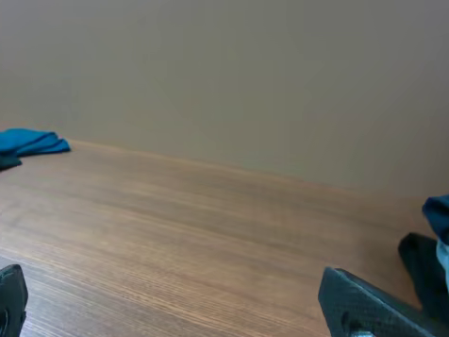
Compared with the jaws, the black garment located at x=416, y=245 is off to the right.
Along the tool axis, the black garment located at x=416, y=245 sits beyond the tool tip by 23.7 centimetres.
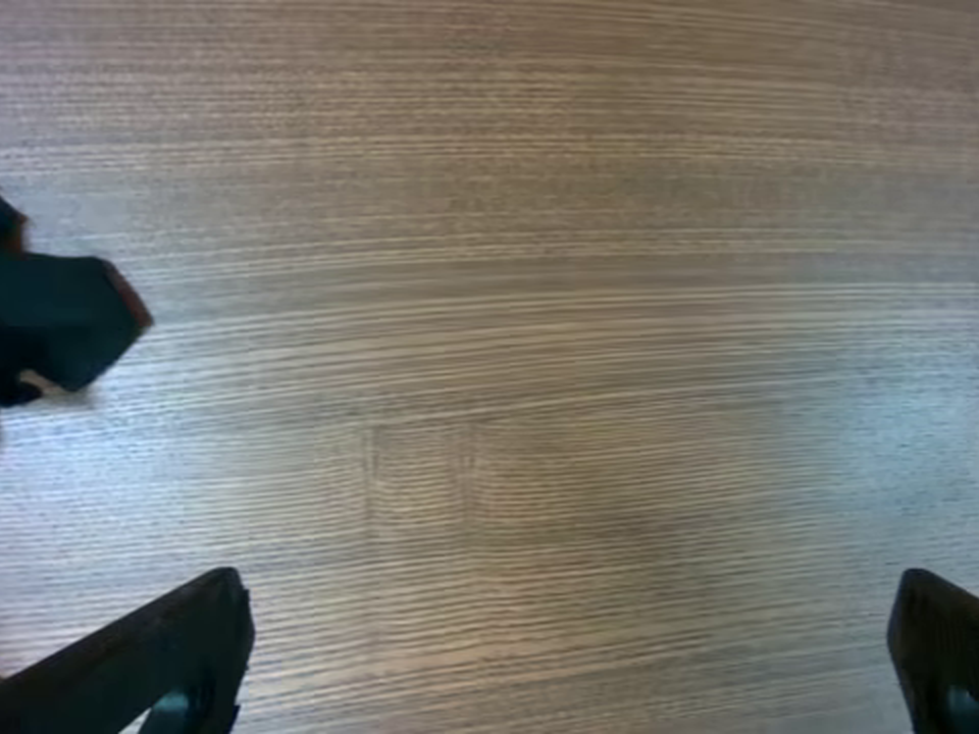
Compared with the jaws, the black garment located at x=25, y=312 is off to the left.
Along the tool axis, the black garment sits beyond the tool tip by 12.9 centimetres.
